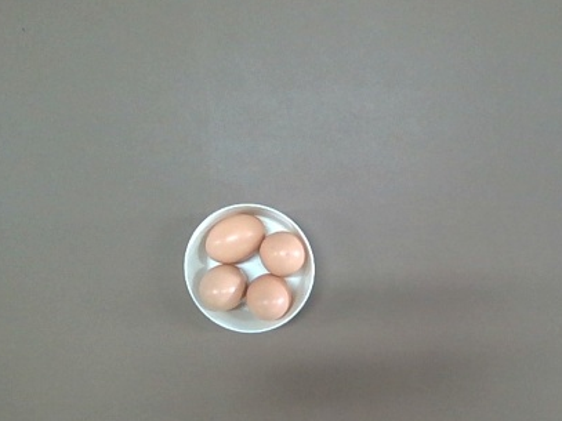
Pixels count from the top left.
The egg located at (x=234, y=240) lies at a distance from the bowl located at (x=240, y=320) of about 7.6cm.
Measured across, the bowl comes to 11.9cm.
